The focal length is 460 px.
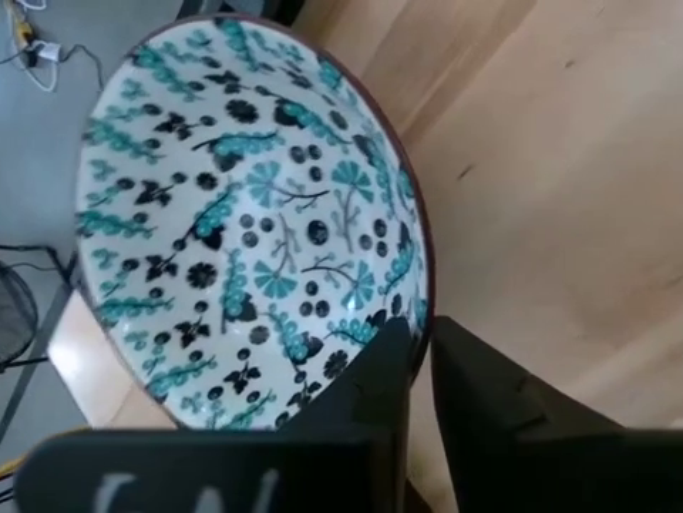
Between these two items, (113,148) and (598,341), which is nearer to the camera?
(598,341)

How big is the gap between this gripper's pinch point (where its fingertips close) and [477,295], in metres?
0.046

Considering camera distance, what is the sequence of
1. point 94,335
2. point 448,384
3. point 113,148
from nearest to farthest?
point 448,384 < point 113,148 < point 94,335

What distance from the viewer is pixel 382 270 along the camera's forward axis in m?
0.144

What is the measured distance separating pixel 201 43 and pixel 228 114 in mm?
27

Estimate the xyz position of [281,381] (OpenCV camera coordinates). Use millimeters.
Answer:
(-20, 42, 156)

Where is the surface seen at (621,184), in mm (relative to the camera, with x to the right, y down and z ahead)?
(76, -20, 118)

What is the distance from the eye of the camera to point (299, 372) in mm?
156

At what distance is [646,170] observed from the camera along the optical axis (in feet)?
0.376

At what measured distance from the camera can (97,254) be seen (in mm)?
158

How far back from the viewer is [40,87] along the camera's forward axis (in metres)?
1.820

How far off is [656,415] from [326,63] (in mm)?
129

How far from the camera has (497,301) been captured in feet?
0.467

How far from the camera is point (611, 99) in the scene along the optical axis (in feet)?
0.383

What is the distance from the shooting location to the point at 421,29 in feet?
0.471

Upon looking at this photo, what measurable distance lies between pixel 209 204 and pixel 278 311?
1.79 inches

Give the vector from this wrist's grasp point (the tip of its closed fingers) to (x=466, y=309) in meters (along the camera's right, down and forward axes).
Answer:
(0.022, -0.003, 0.041)

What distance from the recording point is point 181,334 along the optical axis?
16.5 centimetres

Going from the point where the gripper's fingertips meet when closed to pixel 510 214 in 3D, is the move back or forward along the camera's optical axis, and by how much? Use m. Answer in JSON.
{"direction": "forward", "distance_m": 0.028}

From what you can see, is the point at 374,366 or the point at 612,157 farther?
the point at 612,157

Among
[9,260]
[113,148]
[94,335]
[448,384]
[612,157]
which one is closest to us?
[448,384]

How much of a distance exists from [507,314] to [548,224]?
3.1 centimetres

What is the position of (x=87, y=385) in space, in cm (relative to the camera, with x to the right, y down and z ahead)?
(-15.5, 7.9, 29.4)

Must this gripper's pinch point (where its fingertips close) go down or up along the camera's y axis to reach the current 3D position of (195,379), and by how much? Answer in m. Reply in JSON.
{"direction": "down", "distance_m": 0.021}

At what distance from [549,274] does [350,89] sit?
79mm

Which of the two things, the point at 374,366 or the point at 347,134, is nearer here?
the point at 374,366

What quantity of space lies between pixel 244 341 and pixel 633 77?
144mm
